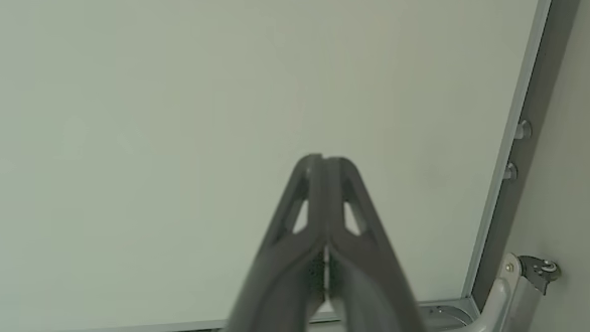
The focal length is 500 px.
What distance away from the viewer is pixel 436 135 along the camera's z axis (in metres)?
0.81

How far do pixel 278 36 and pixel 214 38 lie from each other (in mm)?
90

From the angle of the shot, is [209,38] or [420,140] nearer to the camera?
[209,38]

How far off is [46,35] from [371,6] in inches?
17.65

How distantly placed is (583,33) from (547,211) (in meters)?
0.30

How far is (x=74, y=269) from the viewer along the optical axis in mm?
910

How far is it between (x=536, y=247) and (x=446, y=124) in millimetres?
298

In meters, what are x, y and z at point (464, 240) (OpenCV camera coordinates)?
(0.326, 0.144, 0.954)

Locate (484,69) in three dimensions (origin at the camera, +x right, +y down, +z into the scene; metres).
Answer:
(0.293, -0.148, 0.747)

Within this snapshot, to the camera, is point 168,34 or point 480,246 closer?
point 168,34

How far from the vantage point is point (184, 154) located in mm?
794

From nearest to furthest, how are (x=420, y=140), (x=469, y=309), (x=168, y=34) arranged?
1. (x=168, y=34)
2. (x=420, y=140)
3. (x=469, y=309)

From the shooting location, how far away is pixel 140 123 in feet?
2.48

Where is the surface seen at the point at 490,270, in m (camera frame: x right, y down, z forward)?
(0.402, 0.213, 1.021)

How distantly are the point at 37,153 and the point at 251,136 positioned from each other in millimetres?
327

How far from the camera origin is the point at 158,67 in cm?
70.9

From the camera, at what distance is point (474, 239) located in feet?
3.13

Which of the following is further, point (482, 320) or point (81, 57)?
point (482, 320)

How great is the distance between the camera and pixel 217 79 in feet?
2.39

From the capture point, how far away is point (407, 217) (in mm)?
910

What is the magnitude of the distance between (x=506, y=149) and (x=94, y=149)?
0.68 m

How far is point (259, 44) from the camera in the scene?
70.4cm

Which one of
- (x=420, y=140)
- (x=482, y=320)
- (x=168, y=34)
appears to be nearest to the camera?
(x=168, y=34)
